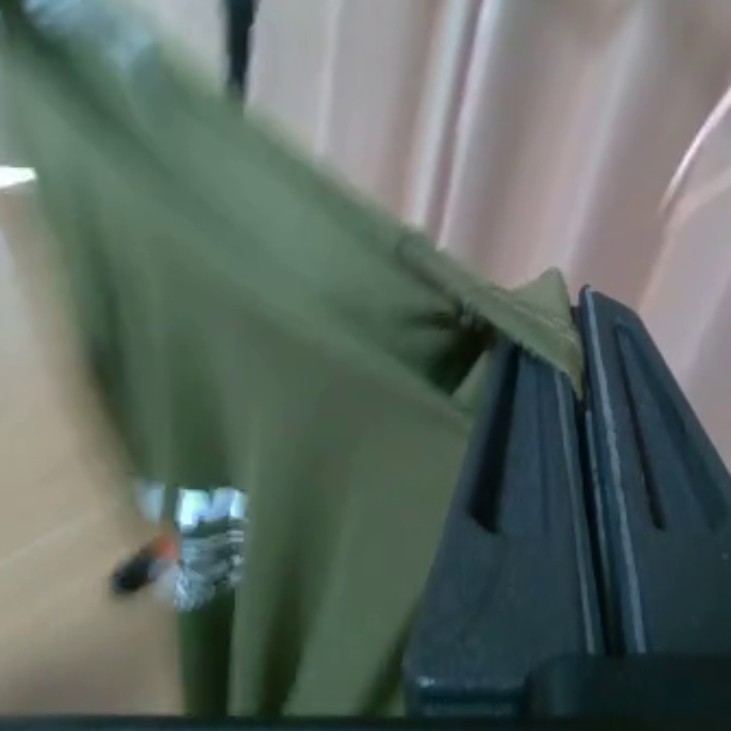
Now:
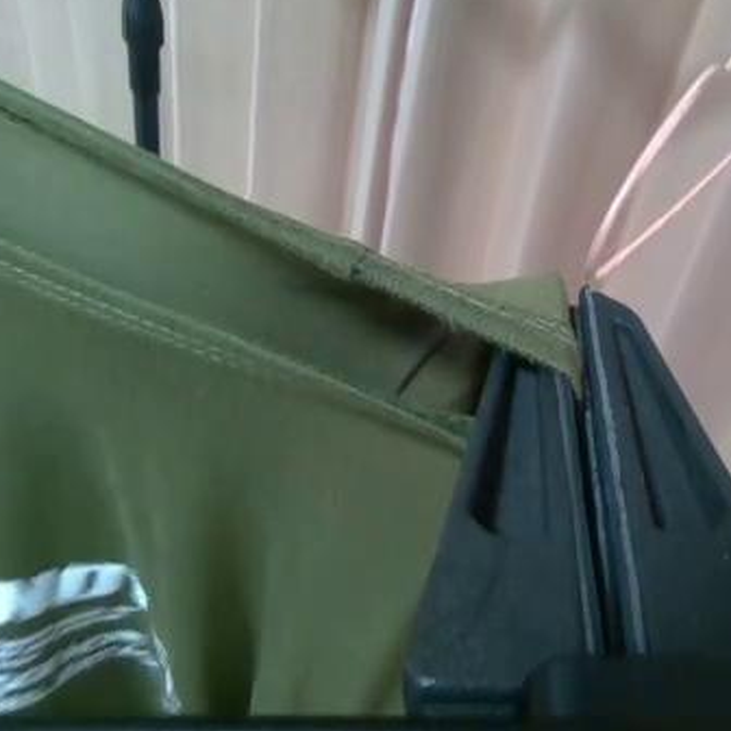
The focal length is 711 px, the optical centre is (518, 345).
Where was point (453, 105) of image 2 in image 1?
[521, 78]
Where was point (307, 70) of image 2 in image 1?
[383, 43]
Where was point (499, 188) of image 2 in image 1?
[560, 160]
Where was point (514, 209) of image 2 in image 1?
[574, 181]
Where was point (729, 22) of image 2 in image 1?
out of view
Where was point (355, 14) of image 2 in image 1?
out of view
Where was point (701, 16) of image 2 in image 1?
out of view
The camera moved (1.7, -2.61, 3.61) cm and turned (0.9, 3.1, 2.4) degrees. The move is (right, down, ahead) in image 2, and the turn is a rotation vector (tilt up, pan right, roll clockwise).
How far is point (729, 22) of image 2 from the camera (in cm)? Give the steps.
In image 1: out of view, so can't triangulate
Depth ≈ 57.1 cm
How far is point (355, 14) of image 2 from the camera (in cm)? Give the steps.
In image 1: out of view, so can't triangulate
Depth ≈ 70.9 cm
